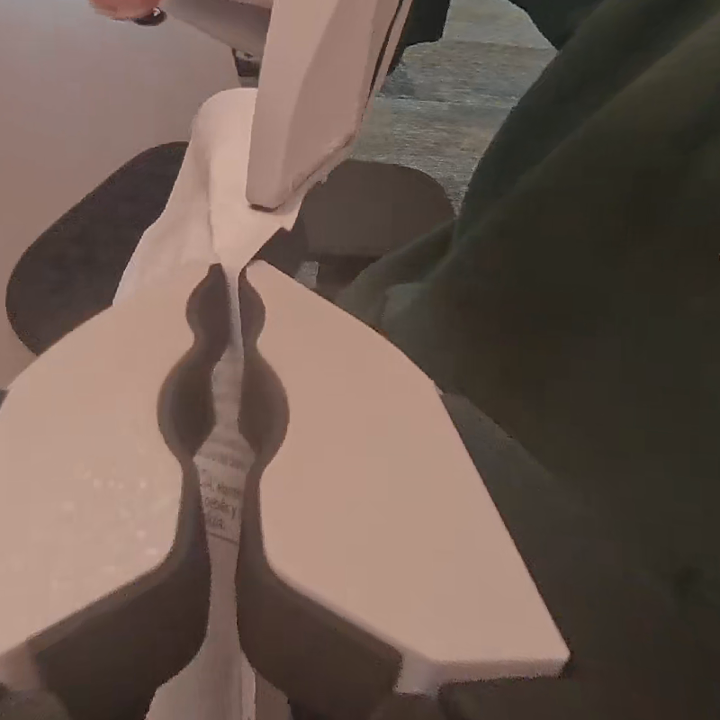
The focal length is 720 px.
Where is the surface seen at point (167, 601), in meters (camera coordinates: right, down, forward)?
(-0.019, 0.023, 0.068)

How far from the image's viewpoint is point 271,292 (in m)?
0.11

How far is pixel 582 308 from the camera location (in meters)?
0.33

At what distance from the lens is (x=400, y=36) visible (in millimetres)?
156

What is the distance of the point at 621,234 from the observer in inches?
12.76

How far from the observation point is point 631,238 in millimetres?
322

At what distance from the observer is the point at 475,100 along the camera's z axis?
1885 millimetres

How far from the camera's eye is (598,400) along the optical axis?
0.32 metres

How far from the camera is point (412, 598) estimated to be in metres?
0.07

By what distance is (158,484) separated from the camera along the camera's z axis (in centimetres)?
7.8
